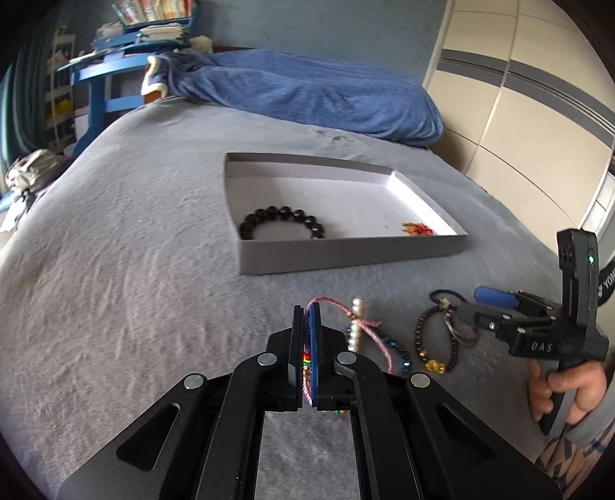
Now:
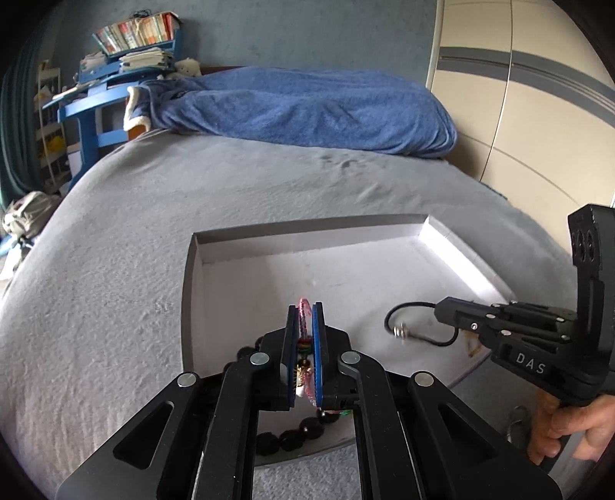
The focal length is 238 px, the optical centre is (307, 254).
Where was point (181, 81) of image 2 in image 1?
[195, 56]
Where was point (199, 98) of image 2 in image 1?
[213, 73]
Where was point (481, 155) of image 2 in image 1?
[467, 151]
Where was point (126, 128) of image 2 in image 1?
[143, 92]
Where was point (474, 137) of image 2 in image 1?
[462, 134]
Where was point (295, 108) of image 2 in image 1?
[298, 90]
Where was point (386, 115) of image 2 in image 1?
[378, 103]
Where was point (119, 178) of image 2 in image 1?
[146, 127]
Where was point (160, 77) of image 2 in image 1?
[176, 50]
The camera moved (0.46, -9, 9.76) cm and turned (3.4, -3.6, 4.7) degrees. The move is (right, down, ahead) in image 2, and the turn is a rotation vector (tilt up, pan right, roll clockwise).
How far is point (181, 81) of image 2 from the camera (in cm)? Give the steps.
In image 1: (195, 56)
Lens distortion: too large to triangulate
Estimated depth ≈ 78.0 cm
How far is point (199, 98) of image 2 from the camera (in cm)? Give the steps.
In image 1: (213, 73)
Lens distortion: too large to triangulate
Estimated depth ≈ 67.1 cm
